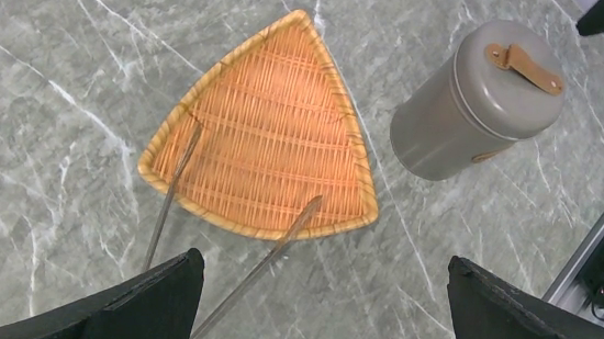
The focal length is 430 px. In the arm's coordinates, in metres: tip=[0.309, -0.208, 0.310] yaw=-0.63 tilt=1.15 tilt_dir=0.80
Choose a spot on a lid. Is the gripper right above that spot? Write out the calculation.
Lid: pixel (504, 101)
Going straight down, the gripper lands at: (249, 301)
Error right in the picture: about 0.183 m
Error up in the picture: about 0.158 m
Picture right, in the arm's axes = (cos(yaw), sin(yaw)) = (cos(-0.63), sin(-0.63)) = (0.808, -0.589)
Picture up, in the arm's axes = (-sin(yaw), cos(yaw)) = (0.589, 0.808)
Move = error right * picture right + error up * picture up = 0.183 * (0.808, -0.589) + 0.158 * (0.589, 0.808) = (0.241, 0.020) m
Goal = tip + move = (0.309, -0.208) + (0.241, 0.020) = (0.550, -0.188) m
Distance to move = sqrt(0.241^2 + 0.020^2) = 0.242 m
Lined up (within 0.02 m)? 0.242 >= 0.02, so no
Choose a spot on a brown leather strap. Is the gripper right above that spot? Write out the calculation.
Brown leather strap: pixel (512, 57)
Going straight down, the gripper lands at: (249, 301)
Error right in the picture: about 0.184 m
Error up in the picture: about 0.192 m
Picture right, in the arm's axes = (cos(yaw), sin(yaw)) = (cos(-0.63), sin(-0.63)) = (0.808, -0.589)
Picture up, in the arm's axes = (-sin(yaw), cos(yaw)) = (0.589, 0.808)
Move = error right * picture right + error up * picture up = 0.184 * (0.808, -0.589) + 0.192 * (0.589, 0.808) = (0.262, 0.047) m
Goal = tip + move = (0.309, -0.208) + (0.262, 0.047) = (0.571, -0.161) m
Distance to move = sqrt(0.262^2 + 0.047^2) = 0.266 m
Lined up (within 0.02 m)? 0.266 >= 0.02, so no
